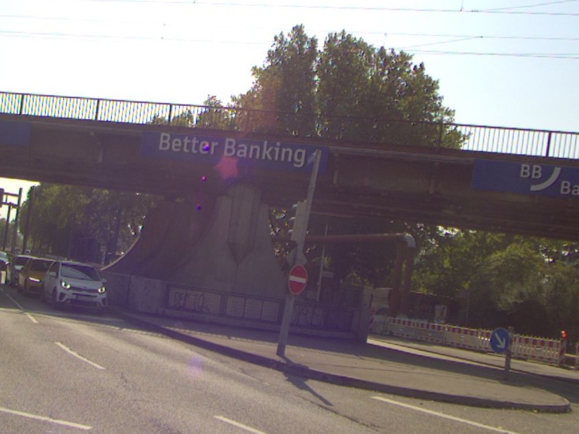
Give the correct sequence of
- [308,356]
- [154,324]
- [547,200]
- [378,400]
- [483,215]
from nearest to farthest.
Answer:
[378,400]
[308,356]
[154,324]
[547,200]
[483,215]

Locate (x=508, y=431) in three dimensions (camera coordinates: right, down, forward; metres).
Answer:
(3.00, 2.89, 9.99)

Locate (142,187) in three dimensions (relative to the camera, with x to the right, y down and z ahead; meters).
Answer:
(-6.88, -1.37, 32.07)

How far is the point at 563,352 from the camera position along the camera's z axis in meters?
30.9

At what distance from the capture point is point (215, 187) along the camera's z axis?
2915cm

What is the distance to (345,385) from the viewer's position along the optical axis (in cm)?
1240

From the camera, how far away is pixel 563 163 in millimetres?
23962

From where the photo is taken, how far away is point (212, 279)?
79.9 ft

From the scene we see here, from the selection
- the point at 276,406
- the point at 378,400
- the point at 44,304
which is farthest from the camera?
the point at 44,304

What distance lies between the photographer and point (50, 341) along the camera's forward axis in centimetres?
1246

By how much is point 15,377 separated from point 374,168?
18119 mm

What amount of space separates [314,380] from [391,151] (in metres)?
12.4

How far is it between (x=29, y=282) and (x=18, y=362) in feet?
51.0

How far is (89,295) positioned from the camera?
20.3 m

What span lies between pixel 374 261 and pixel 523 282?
43.5 ft

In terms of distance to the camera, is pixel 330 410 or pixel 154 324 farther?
pixel 154 324

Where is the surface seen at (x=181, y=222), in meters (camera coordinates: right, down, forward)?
(-4.51, 0.23, 28.52)

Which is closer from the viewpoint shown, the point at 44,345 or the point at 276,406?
the point at 276,406

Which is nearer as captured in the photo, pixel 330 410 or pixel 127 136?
pixel 330 410

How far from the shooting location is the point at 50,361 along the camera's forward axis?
9.99m

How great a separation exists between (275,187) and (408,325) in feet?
50.7

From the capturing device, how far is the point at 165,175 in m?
27.7

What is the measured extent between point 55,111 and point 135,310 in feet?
29.8
